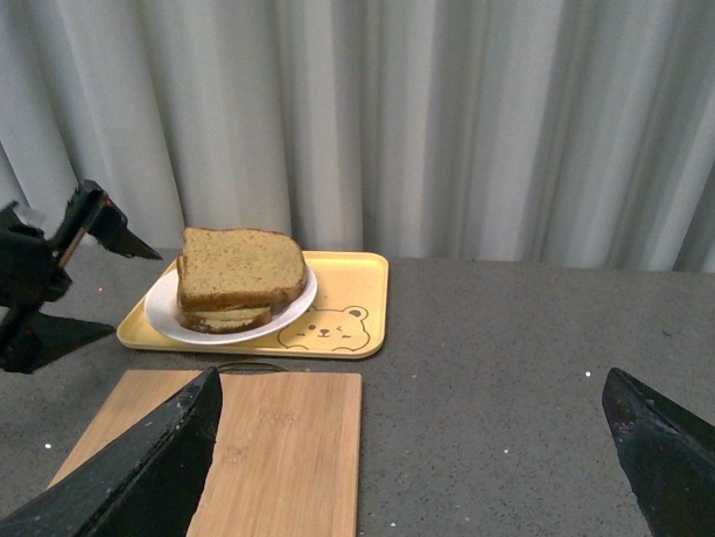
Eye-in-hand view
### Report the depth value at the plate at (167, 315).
From the look of it, the plate at (167, 315) is 0.536 metres from the camera.

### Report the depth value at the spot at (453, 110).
From the look of it, the spot at (453, 110) is 0.640 metres from the camera.

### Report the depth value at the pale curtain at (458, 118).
From the look of it, the pale curtain at (458, 118) is 0.653 metres from the camera.

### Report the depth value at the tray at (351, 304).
From the look of it, the tray at (351, 304) is 0.600 metres from the camera.

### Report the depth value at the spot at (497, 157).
From the look of it, the spot at (497, 157) is 0.648 metres from the camera.

